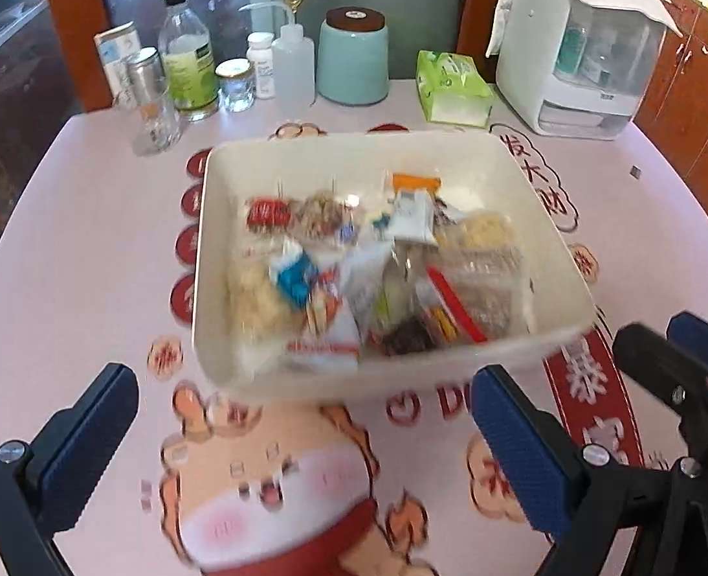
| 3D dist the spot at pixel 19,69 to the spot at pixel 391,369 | 190.9 cm |
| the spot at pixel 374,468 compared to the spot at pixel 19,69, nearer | the spot at pixel 374,468 |
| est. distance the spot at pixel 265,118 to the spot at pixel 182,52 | 15.9 cm |
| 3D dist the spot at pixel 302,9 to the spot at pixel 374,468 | 63.1 cm |
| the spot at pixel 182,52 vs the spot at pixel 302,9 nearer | the spot at pixel 182,52 |
